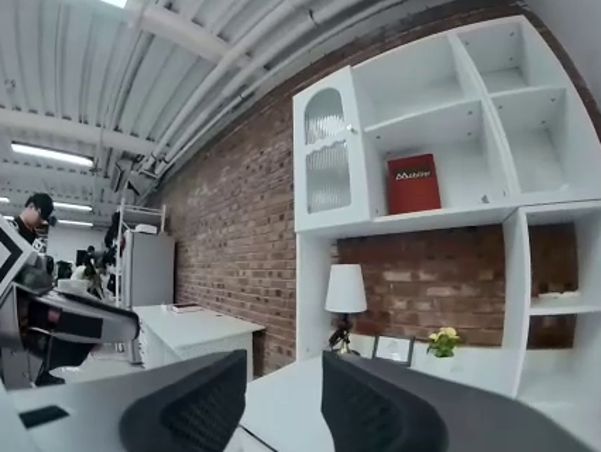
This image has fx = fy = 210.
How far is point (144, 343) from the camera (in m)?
1.544
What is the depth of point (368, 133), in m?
0.661
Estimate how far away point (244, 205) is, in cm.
159.6
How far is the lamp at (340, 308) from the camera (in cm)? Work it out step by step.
Real size ≈ 14.5 cm
Opposite edges: (326, 308), (366, 308)
Size in pixels = 366 − 326 = 40 px
Depth = focal length × real size ÷ size in pixels = 210 × 14.5 ÷ 40 = 76.1 cm
